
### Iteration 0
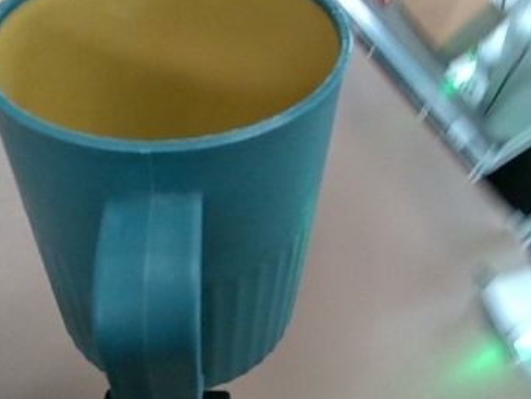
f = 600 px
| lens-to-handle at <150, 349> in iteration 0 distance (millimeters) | 91 |

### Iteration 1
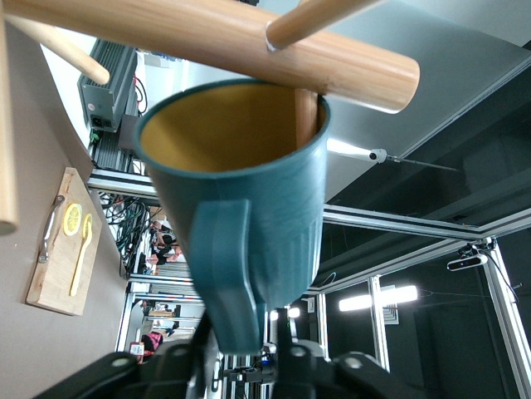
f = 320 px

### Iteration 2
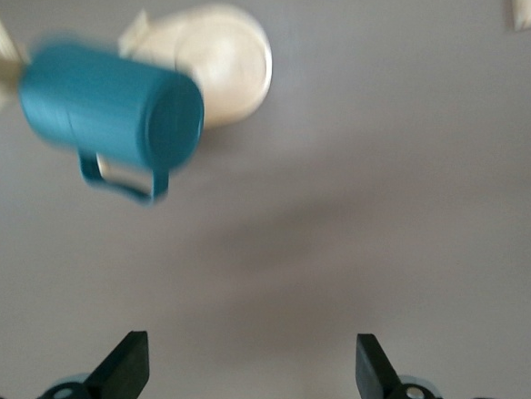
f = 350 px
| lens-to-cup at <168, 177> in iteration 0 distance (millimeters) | 98 |
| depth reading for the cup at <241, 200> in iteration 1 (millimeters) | 108 |
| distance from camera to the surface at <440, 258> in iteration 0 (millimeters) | 897 |
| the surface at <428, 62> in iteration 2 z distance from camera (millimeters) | 463 |
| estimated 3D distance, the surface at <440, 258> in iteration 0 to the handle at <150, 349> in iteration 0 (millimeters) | 853 |
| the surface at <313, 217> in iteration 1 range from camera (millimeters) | 124 |
